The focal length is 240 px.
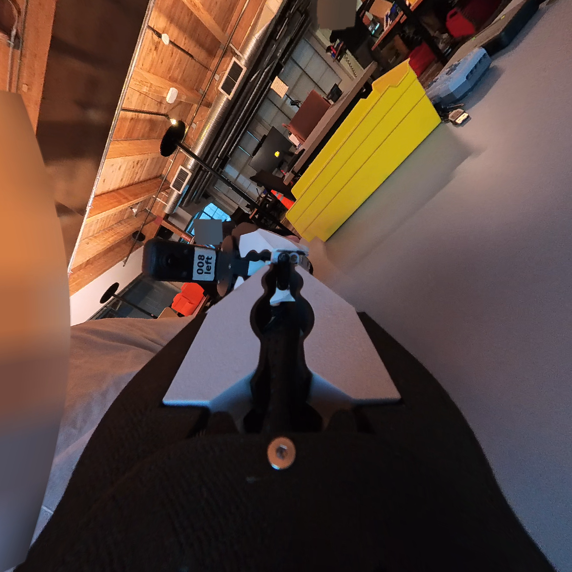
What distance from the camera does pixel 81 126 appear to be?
2408mm

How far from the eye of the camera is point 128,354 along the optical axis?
37.2 cm

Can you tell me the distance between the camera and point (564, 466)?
10.0 centimetres

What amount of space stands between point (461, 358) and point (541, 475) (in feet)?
0.208

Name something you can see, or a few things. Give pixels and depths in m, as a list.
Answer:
- yellow bin [365, 167]: 0.408 m
- grey assembly [291, 256]: 0.169 m

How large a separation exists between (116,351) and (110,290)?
4362mm

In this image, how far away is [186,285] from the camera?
312.8 cm

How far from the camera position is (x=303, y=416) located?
24.4 cm

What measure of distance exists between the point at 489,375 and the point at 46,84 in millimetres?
3659

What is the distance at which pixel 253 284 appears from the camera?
0.113 metres

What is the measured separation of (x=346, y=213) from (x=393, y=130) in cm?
14.3

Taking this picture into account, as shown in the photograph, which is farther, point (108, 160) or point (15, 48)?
point (108, 160)

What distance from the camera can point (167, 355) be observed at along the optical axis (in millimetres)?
77

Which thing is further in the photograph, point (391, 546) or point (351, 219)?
point (351, 219)

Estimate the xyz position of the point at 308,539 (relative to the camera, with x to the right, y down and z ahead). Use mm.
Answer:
(4, 42, 40)

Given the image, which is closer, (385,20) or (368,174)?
(368,174)

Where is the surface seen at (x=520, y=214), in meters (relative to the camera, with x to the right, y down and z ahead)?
(0.175, -0.053, 0.179)

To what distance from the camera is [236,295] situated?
0.105 m
